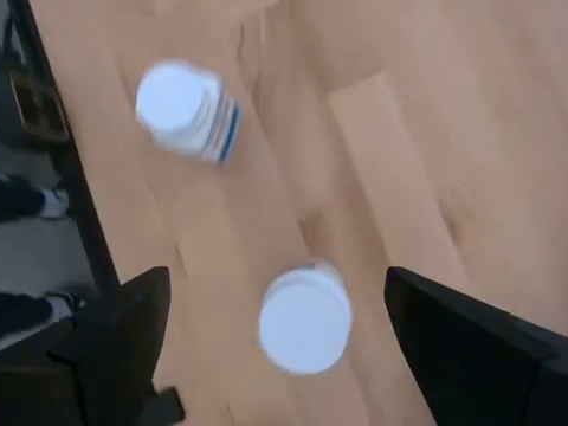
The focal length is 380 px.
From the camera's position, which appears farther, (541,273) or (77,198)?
(77,198)

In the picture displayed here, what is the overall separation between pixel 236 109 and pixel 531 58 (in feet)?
0.645

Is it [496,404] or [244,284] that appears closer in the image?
[496,404]

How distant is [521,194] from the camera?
0.263 metres

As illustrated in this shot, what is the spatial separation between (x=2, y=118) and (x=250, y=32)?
190 mm

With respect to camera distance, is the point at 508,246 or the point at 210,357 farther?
the point at 210,357

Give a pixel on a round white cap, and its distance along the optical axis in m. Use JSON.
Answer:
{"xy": [307, 320], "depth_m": 0.183}

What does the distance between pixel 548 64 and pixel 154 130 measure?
0.252 m

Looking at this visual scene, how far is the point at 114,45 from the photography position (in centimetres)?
30.0

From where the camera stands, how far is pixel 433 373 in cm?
8.8

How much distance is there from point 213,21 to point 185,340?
0.246 m

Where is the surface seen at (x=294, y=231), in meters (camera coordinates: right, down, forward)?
(0.006, 0.013, 0.280)

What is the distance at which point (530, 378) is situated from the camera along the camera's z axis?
64 mm

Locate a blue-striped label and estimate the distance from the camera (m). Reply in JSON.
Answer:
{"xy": [224, 128], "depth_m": 0.255}

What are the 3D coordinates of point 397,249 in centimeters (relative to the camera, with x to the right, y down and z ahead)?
(7.7, 2.5, 27.2)

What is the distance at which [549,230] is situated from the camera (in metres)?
0.261

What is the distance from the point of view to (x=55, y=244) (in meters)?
0.310

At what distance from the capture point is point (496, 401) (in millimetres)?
71

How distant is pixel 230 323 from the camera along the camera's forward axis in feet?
0.931
